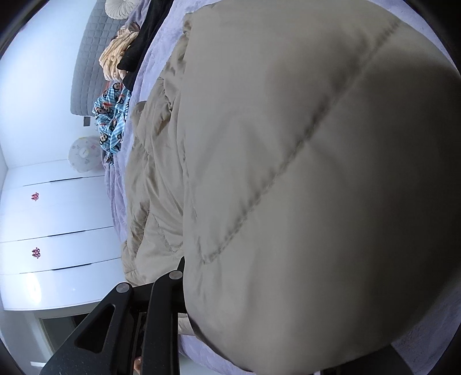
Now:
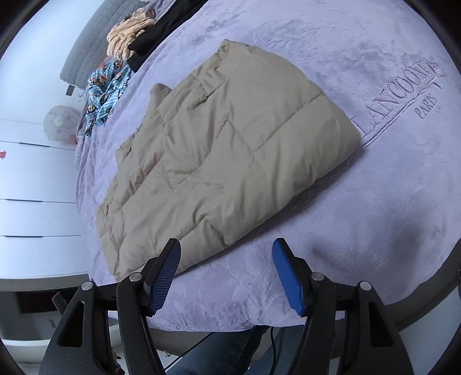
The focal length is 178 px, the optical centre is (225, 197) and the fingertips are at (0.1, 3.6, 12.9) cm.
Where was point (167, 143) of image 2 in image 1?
[149, 189]
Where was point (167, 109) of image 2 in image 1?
[144, 135]
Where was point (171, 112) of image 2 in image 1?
[149, 137]
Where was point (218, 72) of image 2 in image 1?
[183, 62]
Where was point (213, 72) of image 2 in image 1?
[176, 64]
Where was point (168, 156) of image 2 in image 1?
[154, 209]
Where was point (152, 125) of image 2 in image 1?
[135, 159]
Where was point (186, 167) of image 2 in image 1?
[177, 228]
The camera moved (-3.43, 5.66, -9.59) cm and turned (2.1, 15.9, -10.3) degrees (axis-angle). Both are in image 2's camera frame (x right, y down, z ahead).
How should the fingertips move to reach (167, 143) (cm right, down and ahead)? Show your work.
Same point in image 1: (149, 189)
Lens distortion: small
Without the rotation = (149, 189) rotated by (-2.1, -15.9, 10.3) degrees = (84, 174)
Parallax in x = 84 - 167 = -83 px
Pixels from centre = 84 - 225 = -141 px
Depth = (focal length · move right - pixels from centre · move ahead) / parallax = (178 · (-3.43) - (-141) · (-9.59)) / (-83) = (-610.54 - 1352.19) / (-83) = -1962.73 / (-83) = 23.6 cm
Right of the camera ≈ -8.3 cm
Down from the camera ≈ -7.7 cm
From the fingertips = (right, down, depth) - fingertips = (-8.3, -7.7, 23.6) - (0.1, 3.6, 12.9) = (-8.4, -11.3, 10.7) cm
Would the fingertips close on that exact spot? no
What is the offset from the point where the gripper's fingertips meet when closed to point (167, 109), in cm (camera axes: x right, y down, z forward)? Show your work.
Same point in image 1: (144, 135)
Lens distortion: large, but it has little effect on this depth
Without the rotation = (144, 135) rotated by (-2.1, -15.9, 10.3) degrees = (91, 111)
Parallax in x = 91 - 167 = -76 px
Pixels from centre = 91 - 225 = -134 px
Depth = (focal length · move right - pixels from centre · move ahead) / parallax = (178 · (-3.43) - (-134) · (-9.59)) / (-76) = (-610.54 - 1285.06) / (-76) = -1895.6 / (-76) = 24.9 cm
Right of the camera ≈ -9.4 cm
Down from the camera ≈ -14.0 cm
From the fingertips = (right, down, depth) - fingertips = (-9.4, -14.0, 24.9) - (0.1, 3.6, 12.9) = (-9.5, -17.6, 12.0) cm
Would the fingertips close on that exact spot? no
